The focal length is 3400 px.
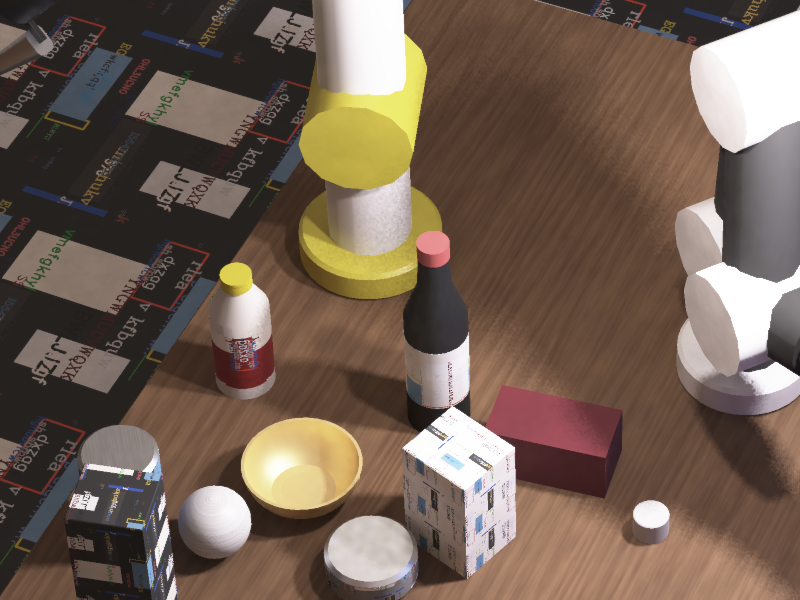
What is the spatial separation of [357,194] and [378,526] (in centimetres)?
35.7

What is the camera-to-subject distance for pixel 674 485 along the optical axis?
315.7 cm

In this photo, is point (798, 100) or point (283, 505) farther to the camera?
point (283, 505)

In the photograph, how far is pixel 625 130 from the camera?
3.49 metres

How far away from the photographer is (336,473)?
10.401ft

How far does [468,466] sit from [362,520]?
0.440 ft

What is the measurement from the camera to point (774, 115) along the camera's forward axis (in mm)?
2924

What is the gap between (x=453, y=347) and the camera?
10.251ft

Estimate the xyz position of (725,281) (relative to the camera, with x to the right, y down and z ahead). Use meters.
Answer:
(0.285, -0.016, 2.975)

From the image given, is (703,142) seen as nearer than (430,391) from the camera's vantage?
No

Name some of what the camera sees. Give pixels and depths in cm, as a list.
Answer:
- cylinder (650, 522): 309.6 cm
- can (371, 559): 306.2 cm

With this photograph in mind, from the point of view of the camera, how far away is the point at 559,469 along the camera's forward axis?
3139mm

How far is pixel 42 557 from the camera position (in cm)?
312.2

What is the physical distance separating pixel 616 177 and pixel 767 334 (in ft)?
1.65

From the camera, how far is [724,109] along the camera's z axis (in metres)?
2.95

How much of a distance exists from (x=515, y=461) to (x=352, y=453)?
0.15 m

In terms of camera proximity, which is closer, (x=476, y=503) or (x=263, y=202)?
(x=476, y=503)

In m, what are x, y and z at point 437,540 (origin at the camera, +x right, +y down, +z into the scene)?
(0.034, 0.218, 3.085)
